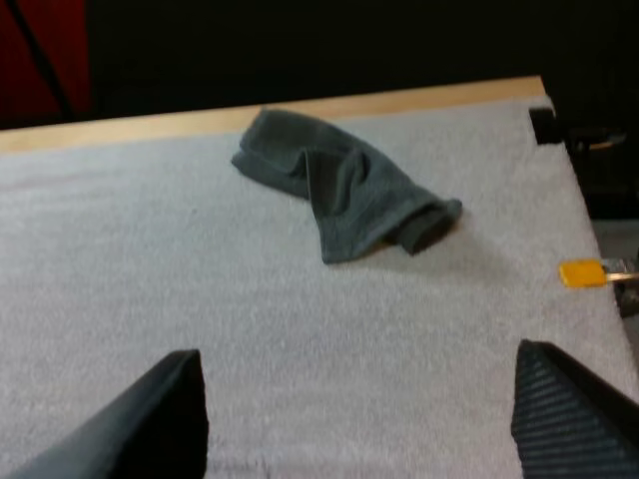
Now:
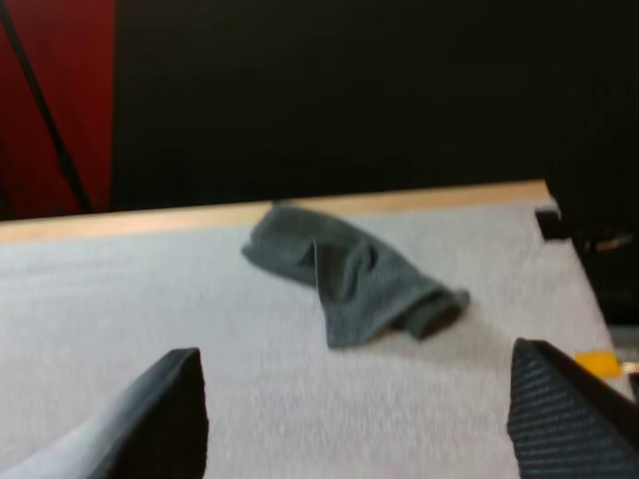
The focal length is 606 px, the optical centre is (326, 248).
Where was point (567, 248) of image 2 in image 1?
[560, 153]
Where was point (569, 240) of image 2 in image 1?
[562, 145]
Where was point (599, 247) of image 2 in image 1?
[592, 147]
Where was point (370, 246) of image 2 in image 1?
[363, 156]
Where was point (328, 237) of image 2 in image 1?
[320, 146]
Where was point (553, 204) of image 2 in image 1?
[548, 103]
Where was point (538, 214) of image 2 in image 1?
[532, 114]
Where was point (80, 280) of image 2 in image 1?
[71, 195]
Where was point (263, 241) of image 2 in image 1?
[253, 151]
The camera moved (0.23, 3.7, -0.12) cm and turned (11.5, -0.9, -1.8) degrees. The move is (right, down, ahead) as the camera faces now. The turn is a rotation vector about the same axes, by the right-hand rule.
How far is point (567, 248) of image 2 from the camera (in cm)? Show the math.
Match in image 1: (560, 153)
Lens distortion: small
Corrected for the turn = (560, 153) rotated by (-11.5, 0.9, 1.8) degrees = (570, 283)
Disparity in y = 283 - 248 = 35 px
Pixels from centre = 283 - 248 = 35 px
Depth = (focal length · move down - pixels from centre · move ahead) / disparity = (606 · 3.7 - 35 · (-0.12)) / 35 = (2242.2 - (-4.2)) / 35 = 2246.4 / 35 = 64.2 cm
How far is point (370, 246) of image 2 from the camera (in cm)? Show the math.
Match in image 1: (363, 156)
Lens distortion: small
Corrected for the turn = (363, 156) rotated by (-11.5, 0.9, 1.8) degrees = (373, 280)
Disparity in y = 280 - 246 = 34 px
Pixels from centre = 280 - 248 = 32 px
Depth = (focal length · move down - pixels from centre · move ahead) / disparity = (606 · 3.7 - 32 · (-0.12)) / 34 = (2242.2 - (-3.84)) / 34 = 2246.04 / 34 = 66.1 cm
